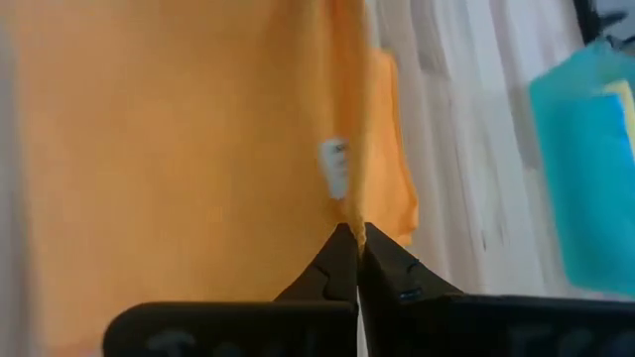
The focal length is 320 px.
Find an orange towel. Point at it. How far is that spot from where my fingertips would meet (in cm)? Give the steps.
Where the fingertips would meet: at (349, 234), depth ~ 10.9 cm
Orange towel: at (189, 95), depth ~ 19.2 cm
Forward = object depth - fingertip depth = 19.2 - 10.9 = 8.3 cm
Right of the fingertips ~ -8.8 cm
Down from the fingertips ~ -6.9 cm
Straight-line distance = sqrt(forward**2 + right**2 + down**2) = sqrt(8.3**2 + (-8.8)**2 + (-6.9)**2) = 13.9 cm
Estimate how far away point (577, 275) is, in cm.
33.8
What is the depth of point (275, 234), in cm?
19.7
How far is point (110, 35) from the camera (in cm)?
17.8
